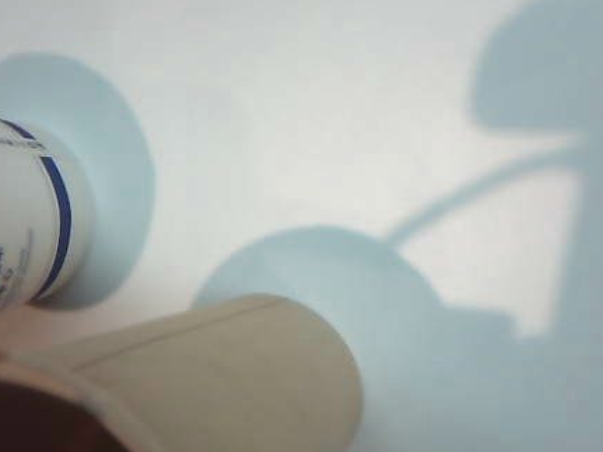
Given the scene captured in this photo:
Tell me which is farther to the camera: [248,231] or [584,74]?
[248,231]

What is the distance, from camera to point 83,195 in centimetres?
18.2

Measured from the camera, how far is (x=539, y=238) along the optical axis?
146 millimetres

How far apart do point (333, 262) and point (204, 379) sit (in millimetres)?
70

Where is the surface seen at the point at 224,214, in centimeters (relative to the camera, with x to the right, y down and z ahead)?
(-2.1, -0.3, 17.3)

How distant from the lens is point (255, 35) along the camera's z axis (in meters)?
0.17

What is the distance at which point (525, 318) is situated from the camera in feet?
0.49

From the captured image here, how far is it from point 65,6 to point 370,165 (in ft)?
0.32

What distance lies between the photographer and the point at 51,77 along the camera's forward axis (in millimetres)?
188

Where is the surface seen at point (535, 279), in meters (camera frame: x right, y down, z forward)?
(0.054, 0.012, 0.147)

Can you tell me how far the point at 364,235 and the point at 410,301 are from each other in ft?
0.07

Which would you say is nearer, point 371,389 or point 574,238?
point 574,238

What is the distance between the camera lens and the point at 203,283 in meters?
0.18

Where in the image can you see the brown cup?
[130, 448]

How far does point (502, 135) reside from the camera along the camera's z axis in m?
0.15

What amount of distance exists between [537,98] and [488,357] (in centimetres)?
6.1

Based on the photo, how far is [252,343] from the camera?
12.4 cm

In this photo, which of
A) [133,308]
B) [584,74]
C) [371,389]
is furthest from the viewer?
[133,308]
